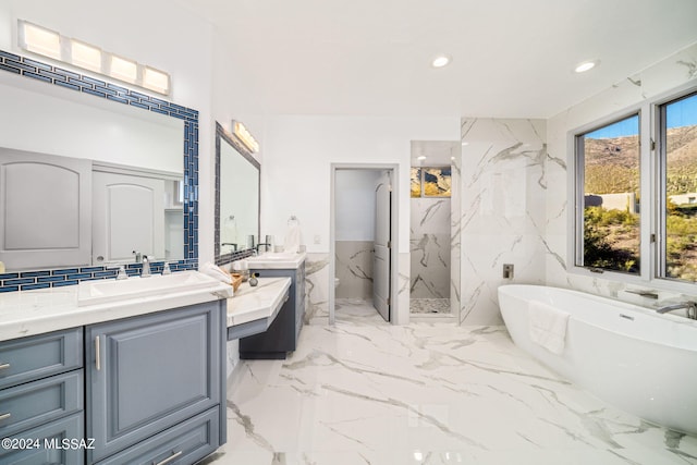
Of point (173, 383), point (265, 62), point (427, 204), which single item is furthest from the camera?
point (427, 204)

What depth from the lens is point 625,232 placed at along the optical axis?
2.54 metres

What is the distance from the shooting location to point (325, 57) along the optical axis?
2156 mm

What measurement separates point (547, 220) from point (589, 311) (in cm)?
119

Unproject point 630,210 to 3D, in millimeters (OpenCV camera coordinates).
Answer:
(2634, -204, 2482)

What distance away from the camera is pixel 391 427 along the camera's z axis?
1.63 metres

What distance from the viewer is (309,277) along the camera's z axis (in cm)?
334

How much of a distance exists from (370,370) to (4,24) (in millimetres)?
2920

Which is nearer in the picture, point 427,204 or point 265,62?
point 265,62

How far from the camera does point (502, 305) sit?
278cm

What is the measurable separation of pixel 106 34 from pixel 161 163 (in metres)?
0.71

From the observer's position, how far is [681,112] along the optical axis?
2.10m

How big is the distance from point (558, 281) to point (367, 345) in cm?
241

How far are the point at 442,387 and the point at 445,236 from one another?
9.36 feet

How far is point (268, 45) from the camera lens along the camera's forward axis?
2018 millimetres

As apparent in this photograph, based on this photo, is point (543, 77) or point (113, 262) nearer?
point (113, 262)

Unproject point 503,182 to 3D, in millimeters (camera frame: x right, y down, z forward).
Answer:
(1966, -635, 3361)

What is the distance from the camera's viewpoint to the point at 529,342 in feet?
7.98

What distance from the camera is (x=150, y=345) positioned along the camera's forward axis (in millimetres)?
1115

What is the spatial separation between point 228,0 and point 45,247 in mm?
1695

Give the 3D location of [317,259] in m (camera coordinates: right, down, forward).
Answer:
(-0.39, 0.34, 3.34)

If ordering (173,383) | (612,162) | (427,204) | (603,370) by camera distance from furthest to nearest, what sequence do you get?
(427,204) → (612,162) → (603,370) → (173,383)

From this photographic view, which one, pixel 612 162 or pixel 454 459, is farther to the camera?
pixel 612 162
